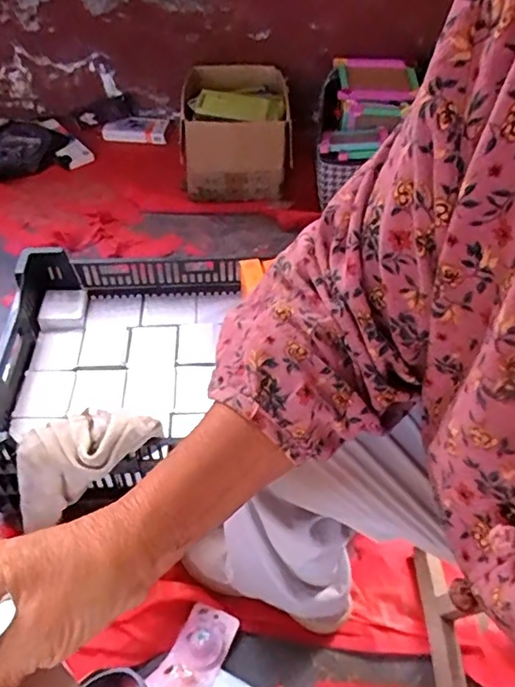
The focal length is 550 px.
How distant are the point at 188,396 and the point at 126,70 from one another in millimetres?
1149

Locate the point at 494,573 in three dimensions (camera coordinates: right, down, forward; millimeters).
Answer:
(120, 116, 276)

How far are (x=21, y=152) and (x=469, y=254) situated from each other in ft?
4.85

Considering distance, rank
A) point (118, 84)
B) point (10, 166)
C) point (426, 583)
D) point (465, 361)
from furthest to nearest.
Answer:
1. point (118, 84)
2. point (10, 166)
3. point (426, 583)
4. point (465, 361)

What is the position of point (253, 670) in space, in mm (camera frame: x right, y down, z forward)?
(-5, 397, 664)

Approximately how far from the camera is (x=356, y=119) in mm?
1381

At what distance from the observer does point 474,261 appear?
0.835 feet

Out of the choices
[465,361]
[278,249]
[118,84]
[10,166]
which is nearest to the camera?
[465,361]

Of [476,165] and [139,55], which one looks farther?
[139,55]

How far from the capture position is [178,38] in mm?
1518

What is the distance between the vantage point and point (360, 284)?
30.9cm

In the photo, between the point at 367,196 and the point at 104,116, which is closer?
the point at 367,196

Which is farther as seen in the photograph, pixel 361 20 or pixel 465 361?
pixel 361 20

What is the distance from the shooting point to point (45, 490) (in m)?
0.70

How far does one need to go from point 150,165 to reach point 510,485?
1.41 m

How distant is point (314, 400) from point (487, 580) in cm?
12.7

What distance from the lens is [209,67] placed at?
59.22 inches

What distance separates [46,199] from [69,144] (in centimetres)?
23.9

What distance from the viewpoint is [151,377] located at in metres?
0.87

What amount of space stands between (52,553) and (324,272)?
0.694 feet

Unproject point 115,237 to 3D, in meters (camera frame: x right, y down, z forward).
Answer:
(-0.326, -0.243, 1.254)

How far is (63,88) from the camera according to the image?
1568mm

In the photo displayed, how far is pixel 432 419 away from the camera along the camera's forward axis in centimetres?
32.7
